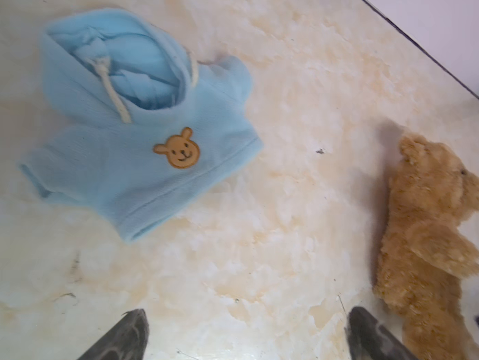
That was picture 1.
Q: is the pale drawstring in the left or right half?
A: Left.
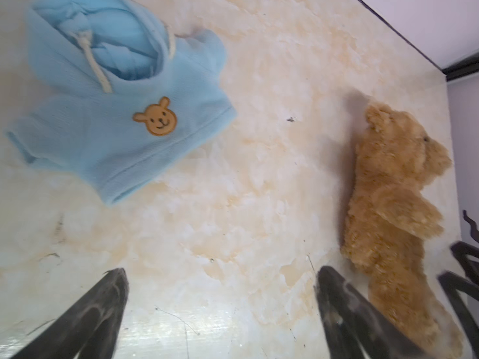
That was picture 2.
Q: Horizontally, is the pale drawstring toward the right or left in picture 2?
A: Left.
